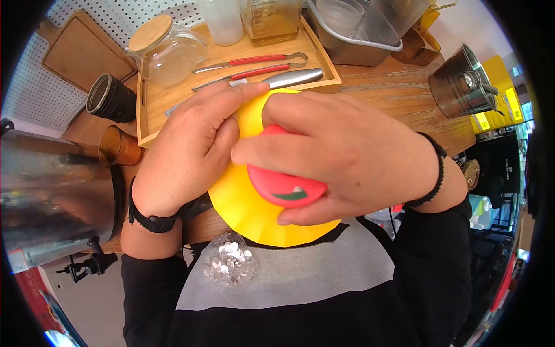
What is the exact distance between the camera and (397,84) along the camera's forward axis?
0.290 metres

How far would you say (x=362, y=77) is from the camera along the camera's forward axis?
0.294m

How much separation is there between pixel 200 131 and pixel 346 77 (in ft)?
1.048

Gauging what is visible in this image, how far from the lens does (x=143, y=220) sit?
0.136 metres

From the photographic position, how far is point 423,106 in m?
0.285

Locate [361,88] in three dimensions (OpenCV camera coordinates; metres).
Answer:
(0.190, -0.171, 0.293)

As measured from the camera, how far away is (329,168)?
0.298 ft

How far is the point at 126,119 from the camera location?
270 millimetres

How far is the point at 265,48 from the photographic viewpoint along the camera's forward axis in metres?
0.293

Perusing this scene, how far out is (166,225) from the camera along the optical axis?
0.147m

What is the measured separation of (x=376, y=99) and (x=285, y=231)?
321 mm

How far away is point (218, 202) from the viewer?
15.9 centimetres

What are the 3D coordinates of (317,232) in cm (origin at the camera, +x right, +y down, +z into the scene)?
(4.7, 5.5, 15.5)

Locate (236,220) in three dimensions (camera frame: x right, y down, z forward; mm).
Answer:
(-28, 43, 158)
